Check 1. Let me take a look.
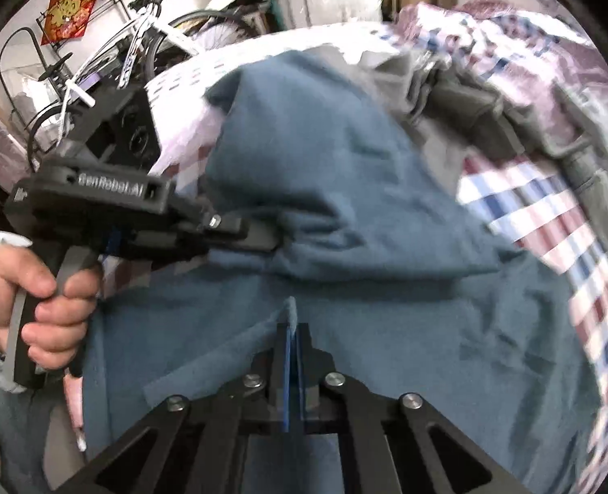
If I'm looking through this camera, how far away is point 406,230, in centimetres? 13.4 centimetres
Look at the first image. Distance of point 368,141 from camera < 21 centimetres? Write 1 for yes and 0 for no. 1
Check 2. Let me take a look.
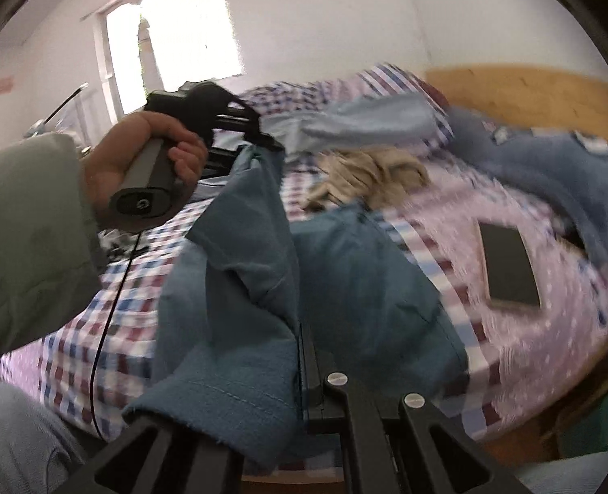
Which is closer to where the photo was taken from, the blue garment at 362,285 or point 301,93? the blue garment at 362,285
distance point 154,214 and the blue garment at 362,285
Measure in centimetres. 18.8 centimetres
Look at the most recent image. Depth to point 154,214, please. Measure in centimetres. 15.4 centimetres
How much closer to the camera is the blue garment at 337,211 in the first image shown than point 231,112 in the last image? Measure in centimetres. 10.7 centimetres
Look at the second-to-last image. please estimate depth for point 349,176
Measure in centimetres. 13.9 centimetres
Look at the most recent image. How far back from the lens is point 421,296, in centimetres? 20.7 centimetres
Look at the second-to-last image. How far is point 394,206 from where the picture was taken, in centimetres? 14.4 centimetres
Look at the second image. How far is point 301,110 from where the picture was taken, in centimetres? 88.1 centimetres
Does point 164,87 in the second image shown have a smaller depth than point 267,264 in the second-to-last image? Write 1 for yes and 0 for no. 0
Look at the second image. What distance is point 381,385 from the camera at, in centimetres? 16.0 centimetres
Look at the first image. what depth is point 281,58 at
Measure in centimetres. 16.8 centimetres
